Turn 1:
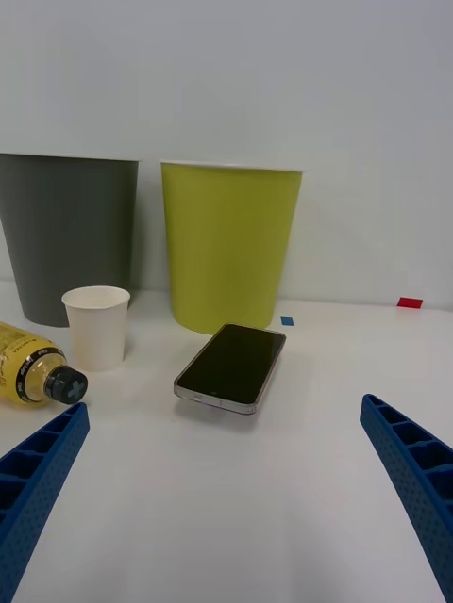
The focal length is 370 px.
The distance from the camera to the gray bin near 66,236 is 46.4 centimeters.
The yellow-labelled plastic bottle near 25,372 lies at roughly 32.7 centimeters from the camera.
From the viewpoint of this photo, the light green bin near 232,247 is 47.4 centimeters away.
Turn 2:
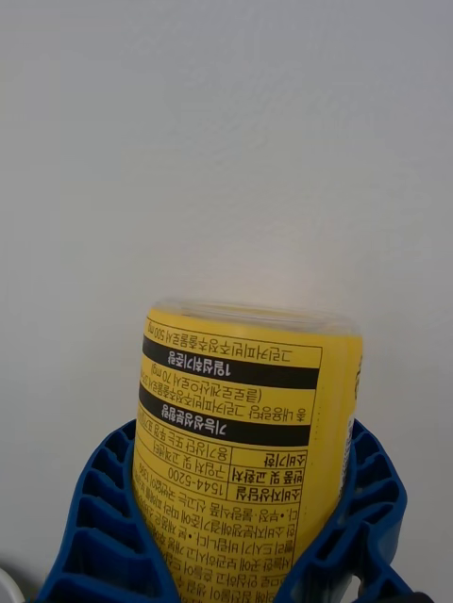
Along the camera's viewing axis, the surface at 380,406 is 17.7 centimeters out.
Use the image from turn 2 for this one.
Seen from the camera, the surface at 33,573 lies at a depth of 24.8 centimeters.
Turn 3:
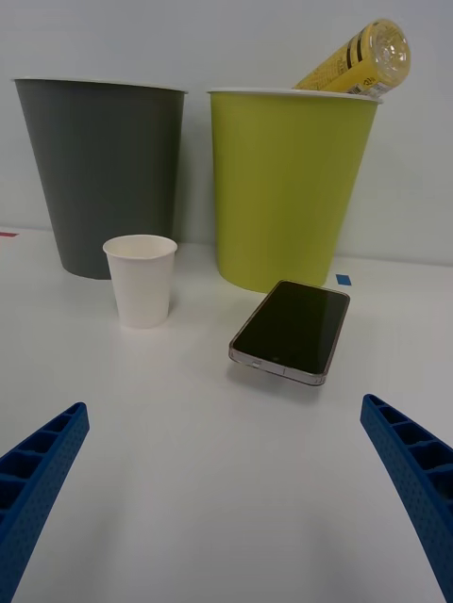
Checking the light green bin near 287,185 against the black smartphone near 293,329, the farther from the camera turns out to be the light green bin.
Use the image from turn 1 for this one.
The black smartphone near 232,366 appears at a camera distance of 37.4 centimeters.
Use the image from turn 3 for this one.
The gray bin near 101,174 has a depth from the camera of 41.4 centimeters.
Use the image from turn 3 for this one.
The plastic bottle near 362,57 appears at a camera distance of 34.9 centimeters.
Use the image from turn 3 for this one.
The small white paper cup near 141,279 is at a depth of 35.2 centimeters.
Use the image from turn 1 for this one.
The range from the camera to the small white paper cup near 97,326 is 39.2 centimeters.
